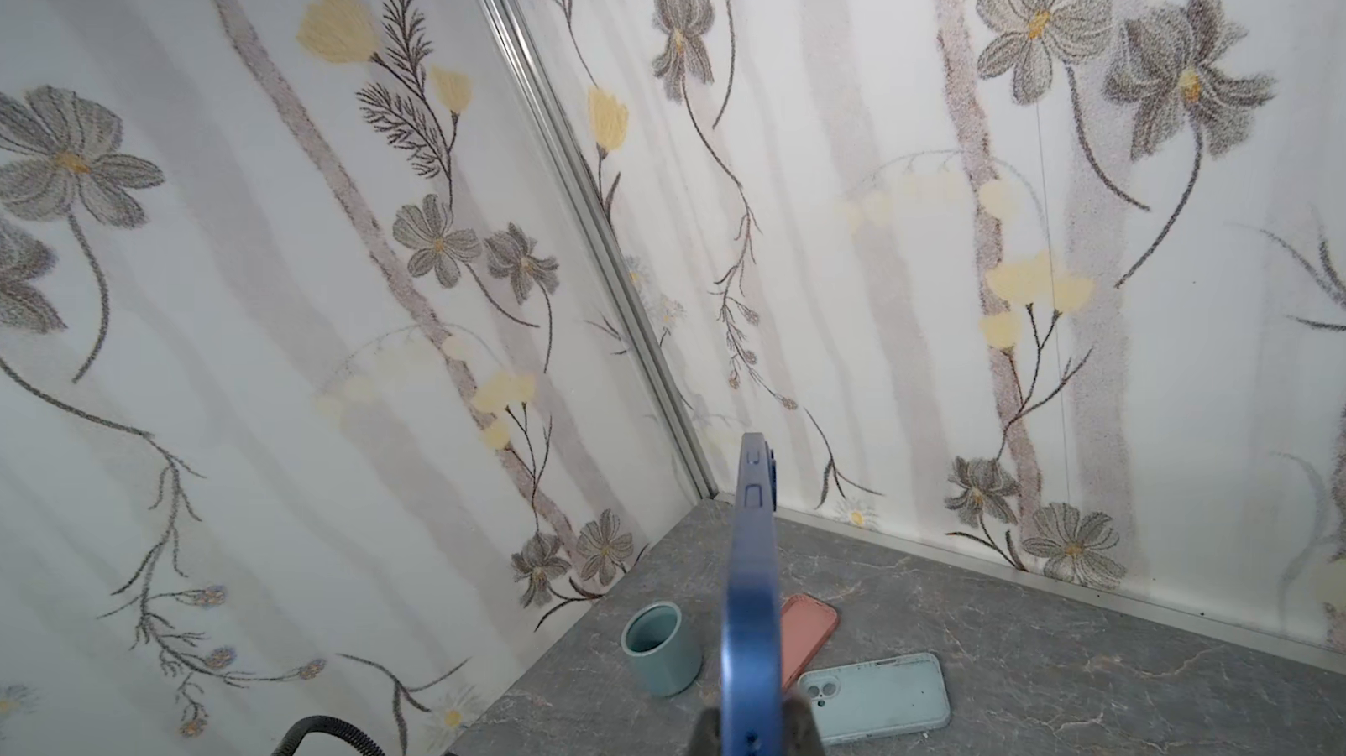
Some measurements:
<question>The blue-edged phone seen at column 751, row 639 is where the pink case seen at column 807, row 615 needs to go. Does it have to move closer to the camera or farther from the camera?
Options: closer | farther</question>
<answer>closer</answer>
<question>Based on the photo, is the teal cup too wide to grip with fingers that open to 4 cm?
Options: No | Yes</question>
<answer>Yes</answer>
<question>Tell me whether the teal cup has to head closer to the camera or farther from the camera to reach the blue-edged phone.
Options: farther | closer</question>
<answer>closer</answer>
